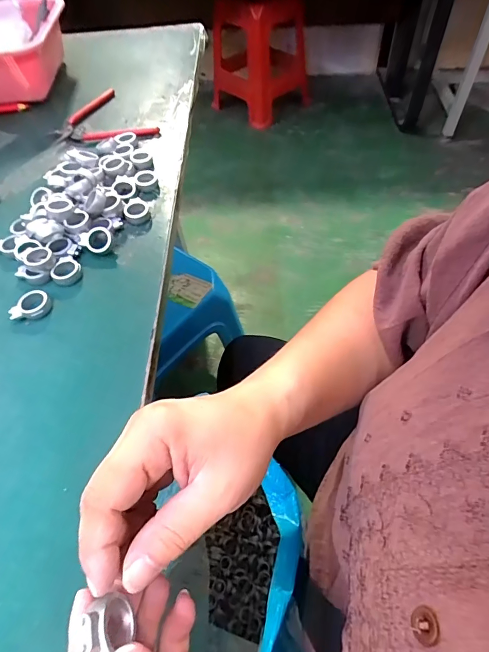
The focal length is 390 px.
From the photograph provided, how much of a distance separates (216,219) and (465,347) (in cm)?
131.4

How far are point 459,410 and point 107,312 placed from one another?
0.282 meters

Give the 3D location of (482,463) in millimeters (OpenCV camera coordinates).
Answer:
(105, 61, 173)

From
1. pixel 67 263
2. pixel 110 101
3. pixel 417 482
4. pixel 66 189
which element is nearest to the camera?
pixel 417 482

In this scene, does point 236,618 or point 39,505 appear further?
point 236,618

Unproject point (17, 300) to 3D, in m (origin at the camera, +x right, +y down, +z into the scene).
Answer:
(-0.204, -0.023, 0.358)

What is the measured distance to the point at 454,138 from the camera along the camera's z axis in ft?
5.669

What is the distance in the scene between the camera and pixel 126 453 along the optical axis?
0.592ft

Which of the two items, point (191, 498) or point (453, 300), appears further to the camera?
point (453, 300)

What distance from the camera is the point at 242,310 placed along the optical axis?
125.0cm

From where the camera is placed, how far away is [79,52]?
0.700 m

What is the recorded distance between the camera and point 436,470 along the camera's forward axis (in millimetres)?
187

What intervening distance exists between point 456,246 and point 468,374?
0.084 meters

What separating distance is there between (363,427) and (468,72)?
2.309 metres

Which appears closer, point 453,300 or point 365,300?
point 453,300

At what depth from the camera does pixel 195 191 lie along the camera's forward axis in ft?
5.116

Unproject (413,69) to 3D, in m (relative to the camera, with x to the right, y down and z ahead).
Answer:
(0.921, -1.397, 2.092)

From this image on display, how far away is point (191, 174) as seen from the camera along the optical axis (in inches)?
62.40

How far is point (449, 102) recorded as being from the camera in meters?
1.909

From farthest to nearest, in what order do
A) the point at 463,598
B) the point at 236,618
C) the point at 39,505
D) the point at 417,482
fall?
the point at 236,618 → the point at 39,505 → the point at 417,482 → the point at 463,598

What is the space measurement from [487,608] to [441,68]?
2.335 metres

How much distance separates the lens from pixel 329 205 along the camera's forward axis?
1.560 metres

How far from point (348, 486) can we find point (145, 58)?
0.734 metres
